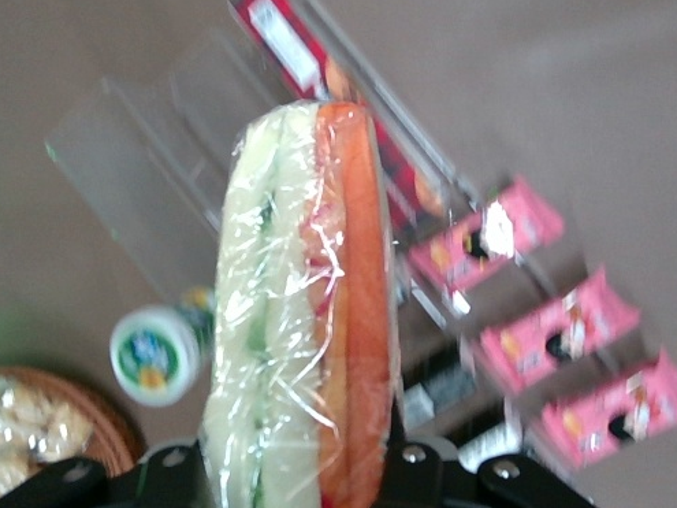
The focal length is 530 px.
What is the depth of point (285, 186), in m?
0.130
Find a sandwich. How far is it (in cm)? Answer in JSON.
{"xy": [304, 323], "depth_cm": 11.7}
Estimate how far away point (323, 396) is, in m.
0.111
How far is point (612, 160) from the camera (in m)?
0.487
